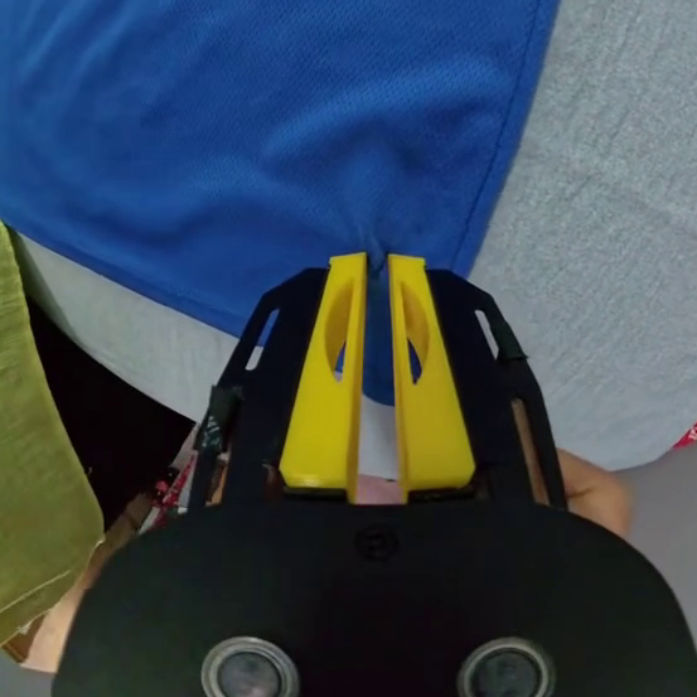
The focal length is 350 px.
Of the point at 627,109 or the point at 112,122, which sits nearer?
the point at 627,109

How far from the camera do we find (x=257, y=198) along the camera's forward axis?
0.557 ft

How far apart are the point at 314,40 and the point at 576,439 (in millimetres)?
310

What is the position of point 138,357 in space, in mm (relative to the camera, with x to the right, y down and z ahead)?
(-193, 15, 295)

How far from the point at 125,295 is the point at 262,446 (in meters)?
0.247

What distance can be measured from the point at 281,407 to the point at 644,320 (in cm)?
20.8

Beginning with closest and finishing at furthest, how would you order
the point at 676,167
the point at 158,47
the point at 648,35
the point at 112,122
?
the point at 648,35 → the point at 676,167 → the point at 158,47 → the point at 112,122

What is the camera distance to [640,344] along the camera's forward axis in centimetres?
17.2

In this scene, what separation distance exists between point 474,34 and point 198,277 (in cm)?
20.7

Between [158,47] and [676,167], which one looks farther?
[158,47]

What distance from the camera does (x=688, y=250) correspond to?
0.128 m

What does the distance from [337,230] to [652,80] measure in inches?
6.82

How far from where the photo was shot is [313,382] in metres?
0.081

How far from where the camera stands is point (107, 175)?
0.602 ft

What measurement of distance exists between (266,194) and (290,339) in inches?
4.41

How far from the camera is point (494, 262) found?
0.537 ft

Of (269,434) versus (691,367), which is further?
(691,367)

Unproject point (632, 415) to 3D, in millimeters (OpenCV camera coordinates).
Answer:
(208, 61, 210)

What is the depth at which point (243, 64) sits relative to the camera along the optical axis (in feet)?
0.417

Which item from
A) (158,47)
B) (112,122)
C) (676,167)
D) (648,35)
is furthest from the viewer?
(112,122)

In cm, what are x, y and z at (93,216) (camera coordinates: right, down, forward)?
(-18.9, -8.5, 20.7)

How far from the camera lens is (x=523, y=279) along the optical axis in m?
0.165

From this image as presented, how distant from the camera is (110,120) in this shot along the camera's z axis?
6.25 inches
